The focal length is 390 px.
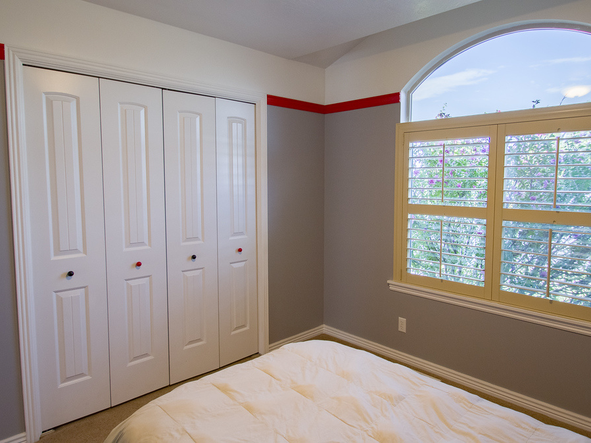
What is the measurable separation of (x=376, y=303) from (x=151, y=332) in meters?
1.70

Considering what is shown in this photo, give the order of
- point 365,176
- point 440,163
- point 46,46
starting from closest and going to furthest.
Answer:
point 46,46, point 440,163, point 365,176

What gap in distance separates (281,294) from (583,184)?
2308 mm

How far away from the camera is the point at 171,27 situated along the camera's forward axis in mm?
2594

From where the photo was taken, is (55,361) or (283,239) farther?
(283,239)

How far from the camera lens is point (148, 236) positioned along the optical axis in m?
2.60

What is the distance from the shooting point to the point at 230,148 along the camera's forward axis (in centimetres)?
291

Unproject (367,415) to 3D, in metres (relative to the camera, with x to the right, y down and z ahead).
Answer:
(0.27, 0.73, 1.42)

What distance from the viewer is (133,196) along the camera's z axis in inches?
99.1

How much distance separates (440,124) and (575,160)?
0.89 metres

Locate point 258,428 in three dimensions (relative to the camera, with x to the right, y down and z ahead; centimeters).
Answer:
(-13, 74, 139)

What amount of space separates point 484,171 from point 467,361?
1.31m

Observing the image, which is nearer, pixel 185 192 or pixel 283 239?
pixel 185 192

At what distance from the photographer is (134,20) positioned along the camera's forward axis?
246 cm

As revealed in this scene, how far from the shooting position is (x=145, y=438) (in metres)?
1.41

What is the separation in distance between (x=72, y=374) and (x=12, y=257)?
2.49 ft

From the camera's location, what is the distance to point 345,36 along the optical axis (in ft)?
8.55

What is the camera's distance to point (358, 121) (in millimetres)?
3181

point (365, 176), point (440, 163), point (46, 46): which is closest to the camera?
point (46, 46)

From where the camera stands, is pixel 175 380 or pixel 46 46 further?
pixel 175 380

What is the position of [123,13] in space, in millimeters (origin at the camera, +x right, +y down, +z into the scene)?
(-1012, -1240, 2410)

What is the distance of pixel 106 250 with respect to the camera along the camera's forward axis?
244 cm

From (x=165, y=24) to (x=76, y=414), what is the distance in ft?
8.01
